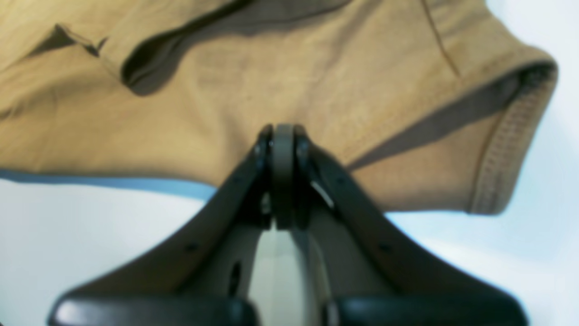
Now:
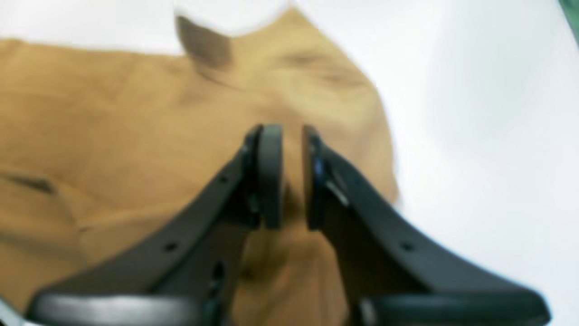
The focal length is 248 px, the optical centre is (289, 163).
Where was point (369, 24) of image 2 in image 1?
out of view
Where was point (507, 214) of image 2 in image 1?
out of view
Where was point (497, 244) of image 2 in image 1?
out of view
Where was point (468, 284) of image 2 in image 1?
on the gripper
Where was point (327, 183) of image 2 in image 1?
on the gripper
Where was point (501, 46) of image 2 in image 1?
out of view
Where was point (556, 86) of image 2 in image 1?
out of view
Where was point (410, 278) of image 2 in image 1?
on the gripper
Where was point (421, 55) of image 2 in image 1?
out of view
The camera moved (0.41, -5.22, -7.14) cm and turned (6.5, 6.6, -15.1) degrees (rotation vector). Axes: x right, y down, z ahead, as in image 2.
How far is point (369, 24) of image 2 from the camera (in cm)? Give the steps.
In image 1: out of view, so can't triangulate
Depth ≈ 26.4 cm
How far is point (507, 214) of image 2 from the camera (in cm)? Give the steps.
In image 1: out of view, so can't triangulate
Depth ≈ 19.1 cm
